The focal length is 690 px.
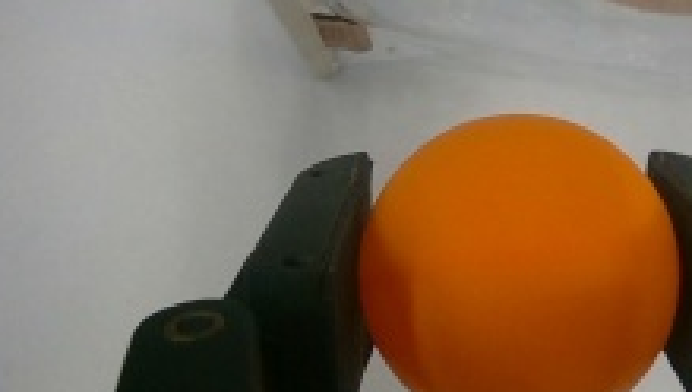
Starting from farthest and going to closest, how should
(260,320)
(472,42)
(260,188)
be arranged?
(260,188), (472,42), (260,320)

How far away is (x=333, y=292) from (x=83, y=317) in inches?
10.76

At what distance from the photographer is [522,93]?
0.28 meters

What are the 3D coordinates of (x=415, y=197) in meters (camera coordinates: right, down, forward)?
(0.010, 0.000, 0.092)

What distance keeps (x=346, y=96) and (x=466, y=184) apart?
21.2 centimetres

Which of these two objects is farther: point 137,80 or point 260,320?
point 137,80

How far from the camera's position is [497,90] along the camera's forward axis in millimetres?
280

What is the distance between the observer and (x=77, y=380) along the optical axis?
324mm

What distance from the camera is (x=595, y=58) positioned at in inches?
10.62

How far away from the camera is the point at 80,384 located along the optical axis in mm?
324

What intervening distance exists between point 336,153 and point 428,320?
0.21 meters

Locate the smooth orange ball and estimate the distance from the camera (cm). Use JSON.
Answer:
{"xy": [519, 289], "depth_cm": 8.2}

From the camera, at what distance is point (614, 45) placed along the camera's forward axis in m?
0.27

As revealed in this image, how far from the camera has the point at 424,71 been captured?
288mm

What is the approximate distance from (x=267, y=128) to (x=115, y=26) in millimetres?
83

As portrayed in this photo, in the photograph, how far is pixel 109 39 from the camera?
1.067ft

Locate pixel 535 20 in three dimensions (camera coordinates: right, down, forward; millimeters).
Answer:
(78, -72, 276)

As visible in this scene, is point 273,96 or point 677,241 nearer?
point 677,241
